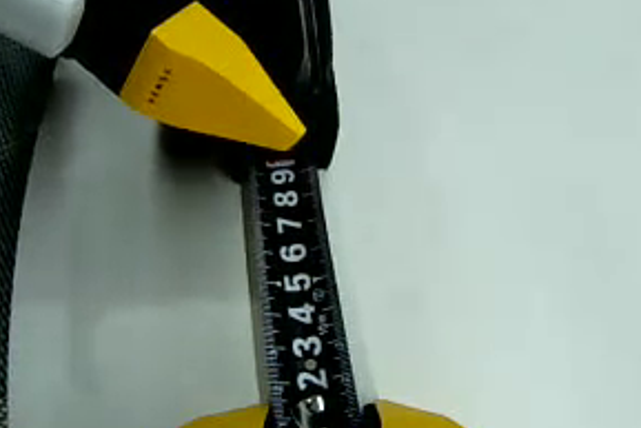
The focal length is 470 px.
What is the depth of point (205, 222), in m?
0.165
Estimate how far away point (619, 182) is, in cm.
16.2
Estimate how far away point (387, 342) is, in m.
0.138
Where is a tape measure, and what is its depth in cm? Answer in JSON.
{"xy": [313, 402], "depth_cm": 10.5}
